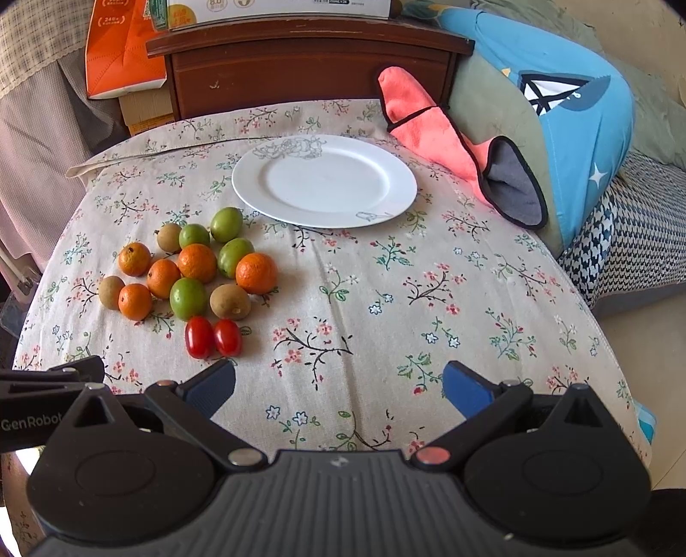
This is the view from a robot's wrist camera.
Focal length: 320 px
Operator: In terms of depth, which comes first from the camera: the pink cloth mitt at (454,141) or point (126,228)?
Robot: Point (126,228)
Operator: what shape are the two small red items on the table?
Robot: They're oval, a bit longer than they are wide.
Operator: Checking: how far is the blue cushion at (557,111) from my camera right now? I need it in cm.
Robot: 25.6cm
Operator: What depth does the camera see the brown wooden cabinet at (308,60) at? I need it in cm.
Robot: 37.6cm
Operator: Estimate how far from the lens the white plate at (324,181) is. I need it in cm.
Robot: 34.3cm
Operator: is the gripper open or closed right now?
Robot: open, holding nothing
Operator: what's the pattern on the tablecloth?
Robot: It has small flowers and leafy sprigs on an off-white background.
